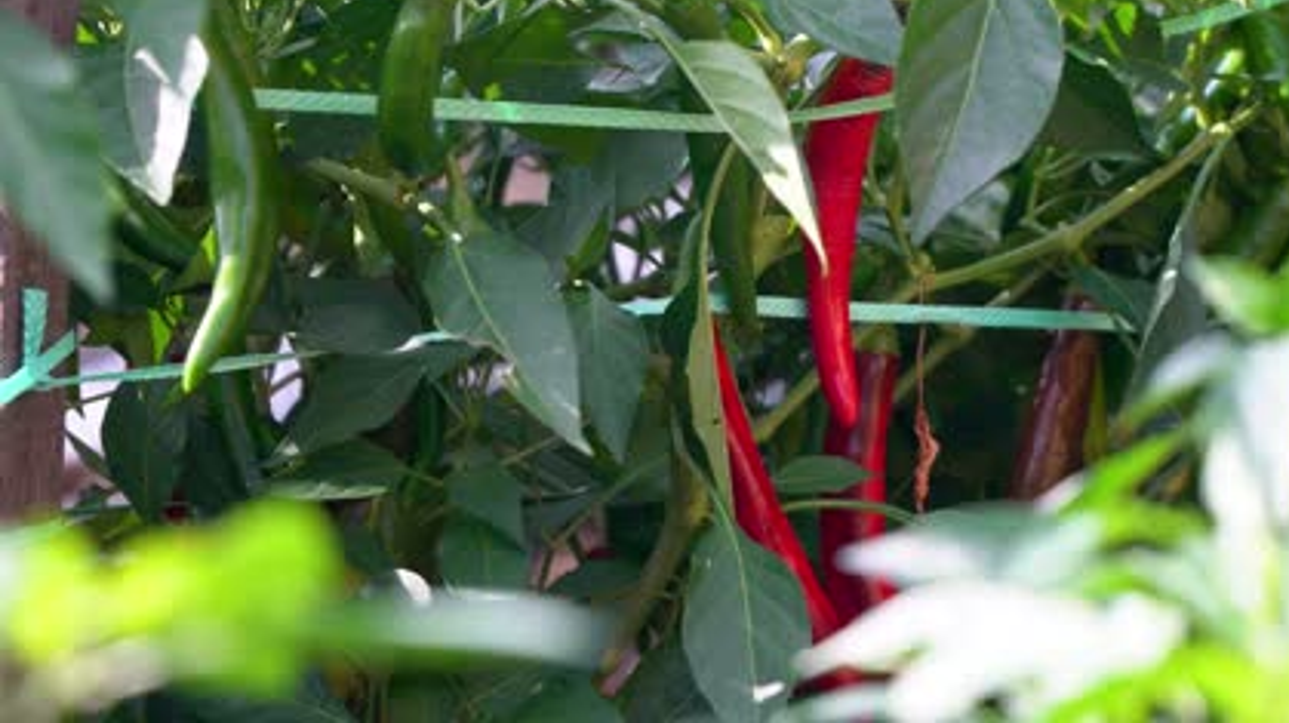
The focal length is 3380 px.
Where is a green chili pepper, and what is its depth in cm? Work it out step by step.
Location: (235, 204)
Edges: (189, 392), (241, 38)
Size in the image = sqrt((241 - 189)^2 + (392 - 38)^2) = 358 px
Actual size: about 11.6 cm
Depth = focal length * actual size / size in the image = 3380 * 11.6 / 358 = 109.5 cm
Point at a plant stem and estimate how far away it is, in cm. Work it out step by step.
Location: (1025, 250)
Edges: (755, 429), (1253, 115)
Size in the image = sqrt((1253 - 755)^2 + (429 - 115)^2) = 589 px
Actual size: about 24.0 cm
Depth = focal length * actual size / size in the image = 3380 * 24.0 / 589 = 137.7 cm
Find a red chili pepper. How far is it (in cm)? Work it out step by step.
Location: (838, 226)
Edges: (835, 419), (850, 59)
Size in the image = sqrt((850 - 835)^2 + (419 - 59)^2) = 360 px
Actual size: about 13.6 cm
Depth = focal length * actual size / size in the image = 3380 * 13.6 / 360 = 127.7 cm
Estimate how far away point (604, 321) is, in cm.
121.3
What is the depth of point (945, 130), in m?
1.133
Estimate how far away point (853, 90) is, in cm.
126.5
